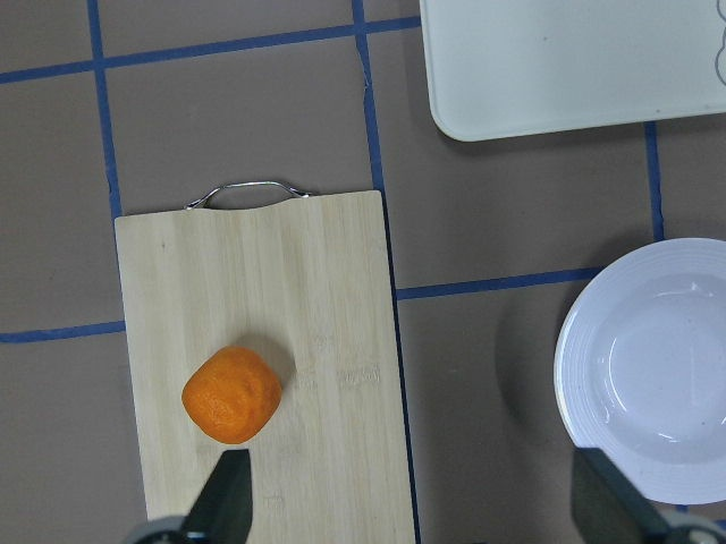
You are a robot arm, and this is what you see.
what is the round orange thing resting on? it's resting on the wooden cutting board.
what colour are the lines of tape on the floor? the tape lines are blue.
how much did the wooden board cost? can't tell from the photo
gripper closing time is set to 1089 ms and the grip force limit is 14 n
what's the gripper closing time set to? 1089 ms
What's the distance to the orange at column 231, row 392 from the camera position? 41.1cm
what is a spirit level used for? it's used to check whether a surface is perfectly horizontal or vertical.
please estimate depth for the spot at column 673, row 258 43.2cm
